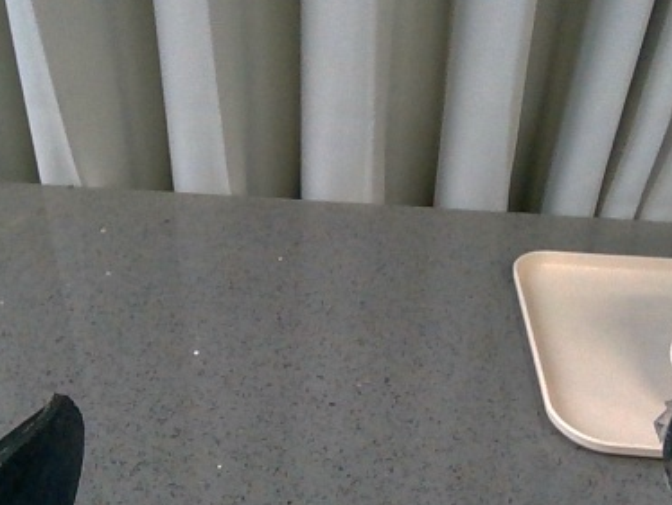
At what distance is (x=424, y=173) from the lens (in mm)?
721

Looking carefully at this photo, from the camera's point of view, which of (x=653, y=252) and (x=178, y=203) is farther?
(x=178, y=203)

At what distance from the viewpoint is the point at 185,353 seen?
1.606 feet

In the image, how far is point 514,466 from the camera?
0.412 m

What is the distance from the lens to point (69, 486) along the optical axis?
3.68 inches

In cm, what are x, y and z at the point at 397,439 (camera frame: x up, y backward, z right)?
(-11.2, -42.7, 3.7)

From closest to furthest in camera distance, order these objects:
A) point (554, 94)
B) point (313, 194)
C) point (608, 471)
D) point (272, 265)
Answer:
point (608, 471), point (272, 265), point (554, 94), point (313, 194)

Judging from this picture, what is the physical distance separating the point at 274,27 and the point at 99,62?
166 mm

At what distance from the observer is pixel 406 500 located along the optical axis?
1.271 ft

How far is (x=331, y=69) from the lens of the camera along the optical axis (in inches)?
24.79

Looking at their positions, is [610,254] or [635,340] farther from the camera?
[610,254]

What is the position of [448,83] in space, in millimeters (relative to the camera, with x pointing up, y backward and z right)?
(151, -652, 100)

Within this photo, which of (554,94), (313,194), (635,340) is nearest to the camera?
(635,340)

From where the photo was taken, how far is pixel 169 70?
2.109 feet

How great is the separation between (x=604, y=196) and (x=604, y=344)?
220 mm

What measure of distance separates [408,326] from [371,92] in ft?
0.730

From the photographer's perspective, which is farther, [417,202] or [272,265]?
[417,202]

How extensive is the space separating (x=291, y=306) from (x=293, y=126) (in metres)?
0.227

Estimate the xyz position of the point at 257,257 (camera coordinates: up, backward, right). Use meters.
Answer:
(-0.005, -0.606, -0.067)

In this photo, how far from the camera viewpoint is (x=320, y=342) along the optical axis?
1.659 ft

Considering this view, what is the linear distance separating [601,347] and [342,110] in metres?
0.300

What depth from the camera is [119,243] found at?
0.620m

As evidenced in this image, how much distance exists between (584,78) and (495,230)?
0.494 ft
